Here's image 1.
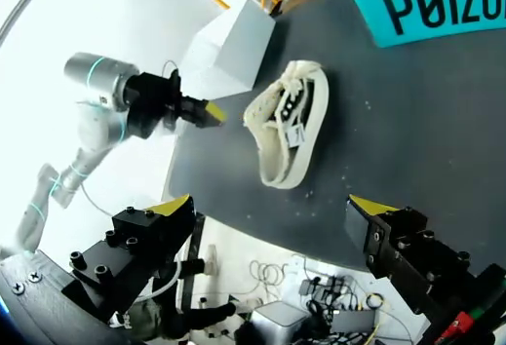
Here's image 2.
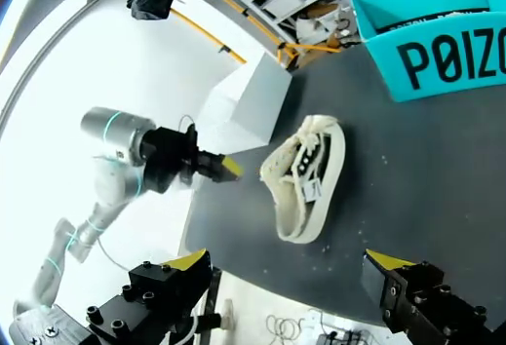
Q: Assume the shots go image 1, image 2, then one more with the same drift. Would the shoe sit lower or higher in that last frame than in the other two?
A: lower
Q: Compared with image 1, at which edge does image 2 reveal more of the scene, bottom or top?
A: top
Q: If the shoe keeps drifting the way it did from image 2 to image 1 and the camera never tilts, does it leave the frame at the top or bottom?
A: top
